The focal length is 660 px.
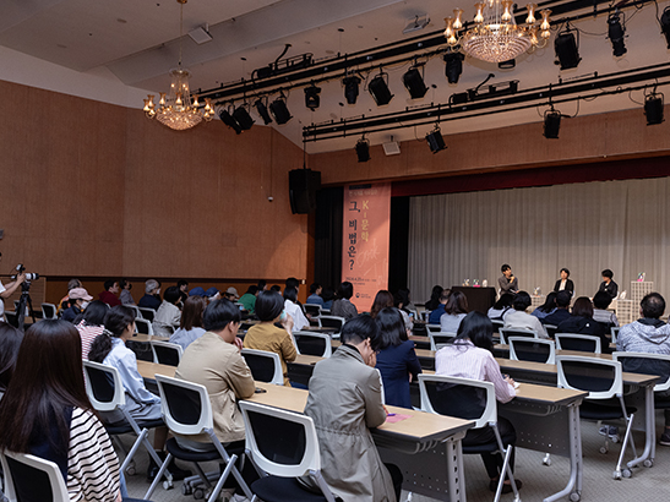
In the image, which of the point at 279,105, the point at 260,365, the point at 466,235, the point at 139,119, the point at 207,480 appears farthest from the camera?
the point at 466,235

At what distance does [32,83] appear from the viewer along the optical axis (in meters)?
12.5

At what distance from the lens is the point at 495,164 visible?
44.1 feet

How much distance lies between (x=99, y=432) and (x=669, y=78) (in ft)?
34.9

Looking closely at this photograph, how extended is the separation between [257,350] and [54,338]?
8.88 feet

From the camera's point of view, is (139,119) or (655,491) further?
(139,119)

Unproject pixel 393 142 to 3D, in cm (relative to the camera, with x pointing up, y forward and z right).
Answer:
(245, 1478, 133)

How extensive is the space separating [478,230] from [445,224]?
99 cm

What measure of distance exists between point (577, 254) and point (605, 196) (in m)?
1.48

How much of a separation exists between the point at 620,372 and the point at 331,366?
2.40 m

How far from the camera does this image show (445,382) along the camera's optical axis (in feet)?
12.2

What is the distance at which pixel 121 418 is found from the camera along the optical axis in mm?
4088

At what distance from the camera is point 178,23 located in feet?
33.7

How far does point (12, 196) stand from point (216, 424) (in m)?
10.4

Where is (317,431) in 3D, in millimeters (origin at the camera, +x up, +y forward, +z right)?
(-785, 2850, -73)

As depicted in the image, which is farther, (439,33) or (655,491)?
(439,33)

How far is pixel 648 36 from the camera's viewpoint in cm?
906

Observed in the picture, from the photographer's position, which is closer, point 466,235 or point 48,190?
point 48,190

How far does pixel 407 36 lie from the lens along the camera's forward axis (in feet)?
32.2

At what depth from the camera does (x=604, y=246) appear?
14.9m

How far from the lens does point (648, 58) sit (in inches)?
385

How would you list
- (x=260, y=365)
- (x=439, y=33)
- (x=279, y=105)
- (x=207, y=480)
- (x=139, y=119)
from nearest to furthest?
(x=207, y=480)
(x=260, y=365)
(x=439, y=33)
(x=279, y=105)
(x=139, y=119)

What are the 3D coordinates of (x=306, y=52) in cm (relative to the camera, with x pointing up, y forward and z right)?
(328, 1086, -46)
